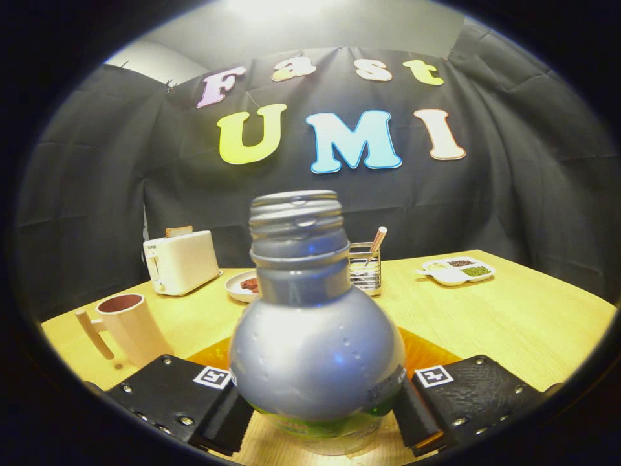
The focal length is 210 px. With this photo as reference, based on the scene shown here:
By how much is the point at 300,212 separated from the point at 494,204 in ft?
2.958

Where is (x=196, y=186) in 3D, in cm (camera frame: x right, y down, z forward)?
(-50.3, -23.6, 81.8)

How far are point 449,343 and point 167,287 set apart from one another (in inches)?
22.77

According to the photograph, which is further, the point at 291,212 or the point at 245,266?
the point at 245,266

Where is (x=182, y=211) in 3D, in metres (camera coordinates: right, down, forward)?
(-0.580, -0.118, 0.834)

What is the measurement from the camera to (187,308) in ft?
1.178

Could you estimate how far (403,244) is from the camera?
689 mm

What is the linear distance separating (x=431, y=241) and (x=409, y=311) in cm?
49.3

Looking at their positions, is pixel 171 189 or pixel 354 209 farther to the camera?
pixel 171 189

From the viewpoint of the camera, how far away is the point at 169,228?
50.6cm

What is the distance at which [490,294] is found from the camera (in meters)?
0.252

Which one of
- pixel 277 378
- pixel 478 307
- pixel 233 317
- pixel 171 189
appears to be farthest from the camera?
pixel 171 189

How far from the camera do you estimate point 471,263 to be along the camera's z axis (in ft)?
1.350

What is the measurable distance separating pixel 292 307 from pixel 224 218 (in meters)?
0.813

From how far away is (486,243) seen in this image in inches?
24.13

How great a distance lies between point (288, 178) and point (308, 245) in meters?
0.728

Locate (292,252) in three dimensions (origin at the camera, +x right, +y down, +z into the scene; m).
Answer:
(-0.006, 0.007, 0.066)

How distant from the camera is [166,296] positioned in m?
0.439

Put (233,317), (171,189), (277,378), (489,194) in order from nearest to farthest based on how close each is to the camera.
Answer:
(277,378)
(233,317)
(489,194)
(171,189)

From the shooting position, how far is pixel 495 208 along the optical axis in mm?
588

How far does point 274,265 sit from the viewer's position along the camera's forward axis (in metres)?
0.068

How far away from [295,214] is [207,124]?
1071 mm

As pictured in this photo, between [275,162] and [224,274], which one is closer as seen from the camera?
[224,274]
